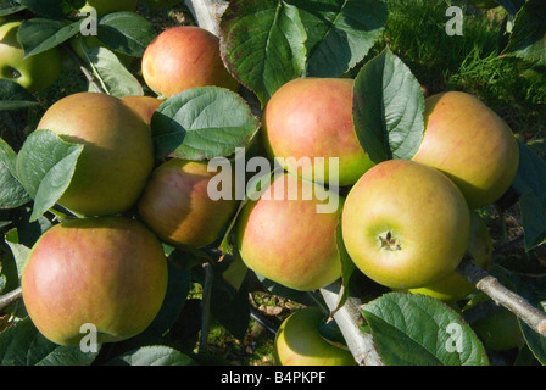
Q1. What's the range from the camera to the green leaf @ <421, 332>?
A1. Roughly 0.462 m from the viewpoint.

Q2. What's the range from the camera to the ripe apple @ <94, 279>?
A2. Roughly 0.437 m from the viewpoint.

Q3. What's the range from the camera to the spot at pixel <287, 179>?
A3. Roughly 0.471 m from the viewpoint.

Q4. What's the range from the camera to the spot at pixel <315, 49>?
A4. Roughly 0.518 m from the viewpoint.

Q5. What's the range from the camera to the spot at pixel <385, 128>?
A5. Roughly 0.473 m from the viewpoint.

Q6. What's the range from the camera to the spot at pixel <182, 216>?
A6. Roughly 0.460 m from the viewpoint.

